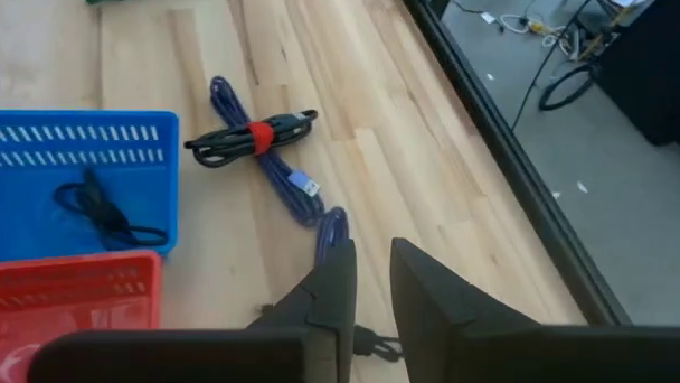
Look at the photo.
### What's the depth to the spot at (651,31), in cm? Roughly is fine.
around 179 centimeters

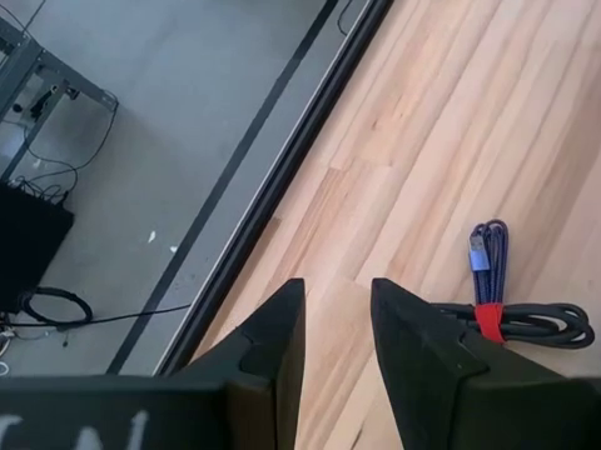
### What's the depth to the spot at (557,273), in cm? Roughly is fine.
around 31 centimeters

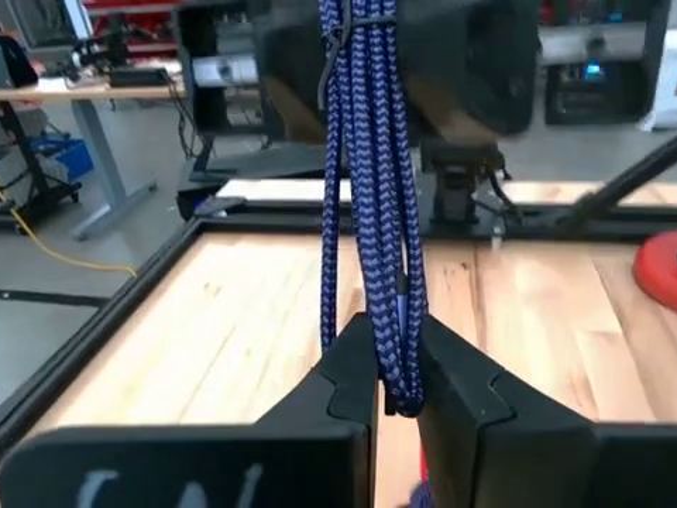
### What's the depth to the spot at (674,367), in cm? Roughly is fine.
around 39 centimeters

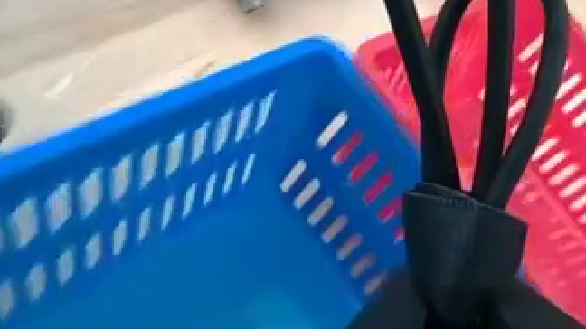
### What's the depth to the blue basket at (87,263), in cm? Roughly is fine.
around 15 centimeters

